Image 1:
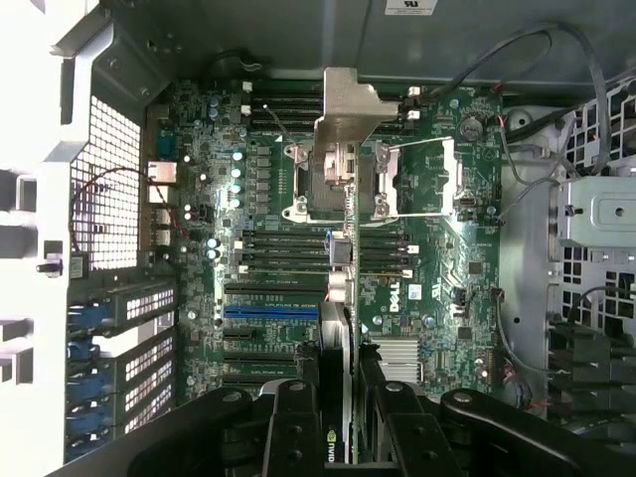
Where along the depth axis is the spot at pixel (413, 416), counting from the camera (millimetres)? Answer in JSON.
{"result_mm": 92}

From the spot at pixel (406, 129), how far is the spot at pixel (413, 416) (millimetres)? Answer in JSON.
{"result_mm": 287}

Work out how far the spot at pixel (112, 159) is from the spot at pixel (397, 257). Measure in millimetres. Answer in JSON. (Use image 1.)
{"result_mm": 236}

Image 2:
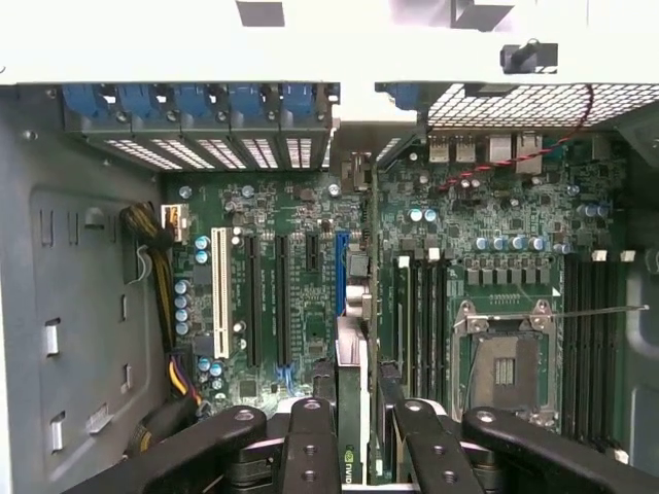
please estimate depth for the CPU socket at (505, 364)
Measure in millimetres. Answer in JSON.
{"result_mm": 287}

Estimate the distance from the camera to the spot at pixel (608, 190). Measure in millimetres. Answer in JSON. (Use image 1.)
{"result_mm": 265}

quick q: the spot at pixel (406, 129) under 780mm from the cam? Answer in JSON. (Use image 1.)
{"result": true}

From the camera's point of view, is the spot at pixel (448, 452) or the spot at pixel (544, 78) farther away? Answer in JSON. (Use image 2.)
{"result": "spot at pixel (544, 78)"}

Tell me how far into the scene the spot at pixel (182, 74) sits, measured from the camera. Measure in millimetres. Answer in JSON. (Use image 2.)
{"result_mm": 125}

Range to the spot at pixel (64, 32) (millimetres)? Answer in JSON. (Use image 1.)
{"result_mm": 203}

